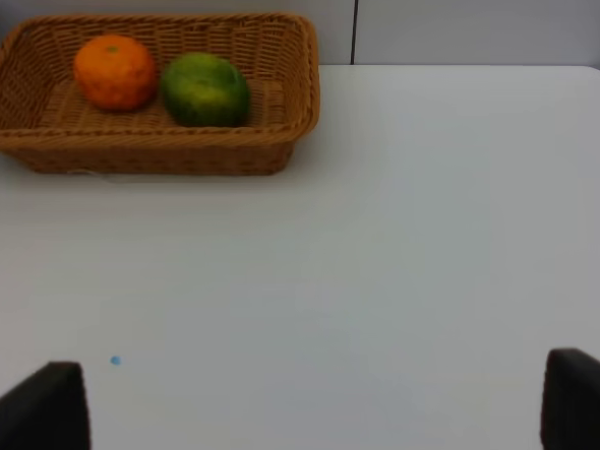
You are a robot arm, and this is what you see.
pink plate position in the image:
not found
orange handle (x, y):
not in frame
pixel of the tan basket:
(142, 151)
